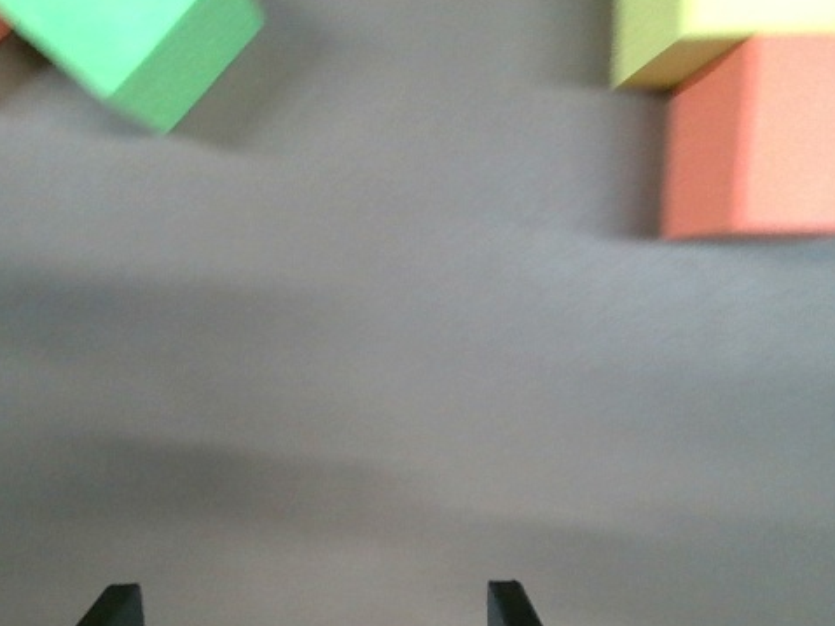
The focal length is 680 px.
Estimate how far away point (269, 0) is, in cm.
26.7
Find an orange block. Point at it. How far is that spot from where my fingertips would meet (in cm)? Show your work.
Where the fingertips would meet: at (315, 600), depth ≈ 16.4 cm
Orange block: at (793, 133), depth ≈ 21.0 cm
Forward = object depth - fingertip depth = 21.0 - 16.4 = 4.6 cm
Right of the fingertips ≈ 14.7 cm
Down from the fingertips ≈ -12.9 cm
Distance = √(forward² + right² + down²) = √(4.6² + 14.7² + (-12.9)²) = 20.1 cm
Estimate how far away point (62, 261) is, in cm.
28.3
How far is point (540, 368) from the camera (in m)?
0.279
